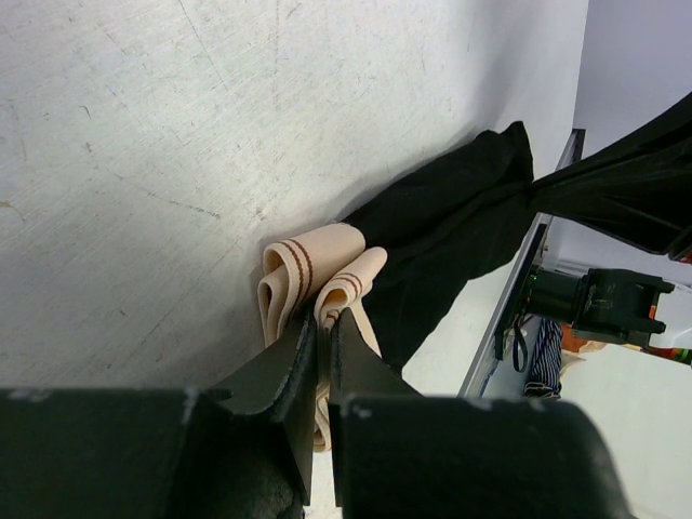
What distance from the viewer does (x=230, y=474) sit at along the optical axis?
0.140 feet

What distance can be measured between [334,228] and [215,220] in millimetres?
48

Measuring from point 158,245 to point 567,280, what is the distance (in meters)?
0.53

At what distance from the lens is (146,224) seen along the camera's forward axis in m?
0.10

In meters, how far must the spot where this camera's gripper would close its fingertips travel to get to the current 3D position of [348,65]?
0.09

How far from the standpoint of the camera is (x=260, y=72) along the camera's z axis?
0.385 ft

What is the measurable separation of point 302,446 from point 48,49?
85mm

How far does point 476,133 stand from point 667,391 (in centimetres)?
151.5

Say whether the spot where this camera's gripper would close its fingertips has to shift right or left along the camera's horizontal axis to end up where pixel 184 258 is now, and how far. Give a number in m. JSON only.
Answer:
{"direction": "left", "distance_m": 0.036}

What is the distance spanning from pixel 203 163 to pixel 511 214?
0.685 feet

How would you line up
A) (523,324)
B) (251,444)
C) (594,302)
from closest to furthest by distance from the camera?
(251,444) → (594,302) → (523,324)

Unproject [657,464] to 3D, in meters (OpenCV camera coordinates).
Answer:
(0.978, 0.622, 1.308)

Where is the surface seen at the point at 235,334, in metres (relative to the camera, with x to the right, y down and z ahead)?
(-0.034, 0.022, 0.132)

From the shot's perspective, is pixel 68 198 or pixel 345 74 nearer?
pixel 68 198

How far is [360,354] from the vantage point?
98 millimetres

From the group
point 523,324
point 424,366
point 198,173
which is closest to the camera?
point 198,173

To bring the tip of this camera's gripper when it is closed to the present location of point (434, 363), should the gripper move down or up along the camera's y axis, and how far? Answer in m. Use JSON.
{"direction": "down", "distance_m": 0.056}

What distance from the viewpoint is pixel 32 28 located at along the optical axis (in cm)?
7.3

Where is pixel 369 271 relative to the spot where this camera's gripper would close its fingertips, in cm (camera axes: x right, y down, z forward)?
(1.4, -1.4, 0.0)

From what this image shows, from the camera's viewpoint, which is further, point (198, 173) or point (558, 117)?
point (558, 117)

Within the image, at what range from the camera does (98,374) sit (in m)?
0.10

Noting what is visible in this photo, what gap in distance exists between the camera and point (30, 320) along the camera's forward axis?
83 mm

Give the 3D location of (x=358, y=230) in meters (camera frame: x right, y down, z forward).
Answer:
(0.006, -0.013, 0.162)

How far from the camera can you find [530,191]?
0.875 feet

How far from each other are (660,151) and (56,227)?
0.26m

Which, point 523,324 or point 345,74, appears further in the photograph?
point 523,324

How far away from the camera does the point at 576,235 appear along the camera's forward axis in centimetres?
82.1
